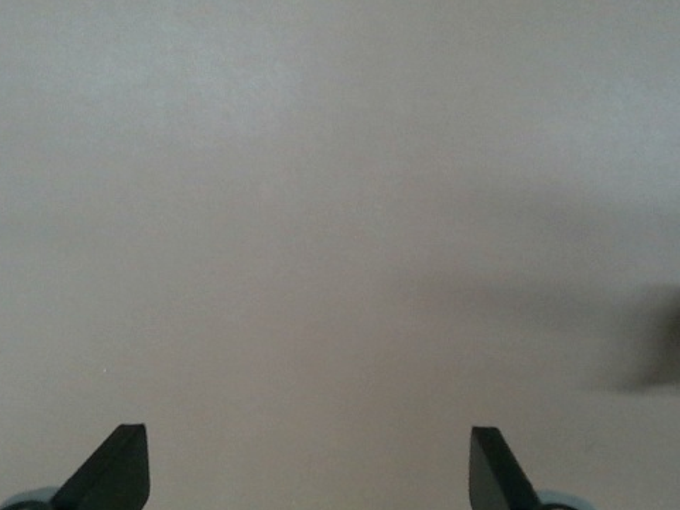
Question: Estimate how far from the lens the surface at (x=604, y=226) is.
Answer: 59.7 centimetres

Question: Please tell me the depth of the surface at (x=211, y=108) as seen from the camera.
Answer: 58.9 centimetres

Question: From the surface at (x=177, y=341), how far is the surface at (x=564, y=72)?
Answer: 52.5 centimetres

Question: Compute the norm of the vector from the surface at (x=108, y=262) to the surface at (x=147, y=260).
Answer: 4.7 centimetres

